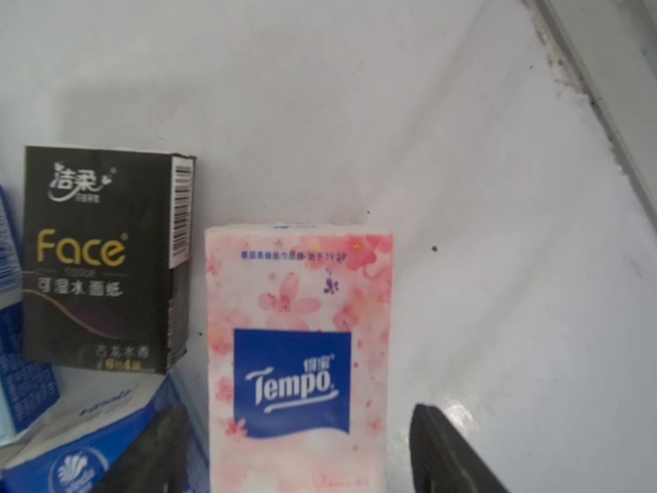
Reading the photo left to right like a line of English text, do you come to the black packet near (107, 202) after or before the photo's centre? Return JSON.
Answer:
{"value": "before"}
Which one, the pink packet near (300, 282) or the black packet near (107, 202), is not the rightmost of the two? Return JSON.
Answer:
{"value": "the black packet"}
If the photo is revealed on screen with a downward wipe, which of the pink packet near (300, 282) or the black packet near (107, 202) shows up first? Return JSON.
Answer:
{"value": "the black packet"}
Suppose the picture is drawn on a screen starting at its top row. Which shows up first, the black packet near (107, 202) or the pink packet near (300, 282)? Return JSON.
Answer:
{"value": "the black packet"}
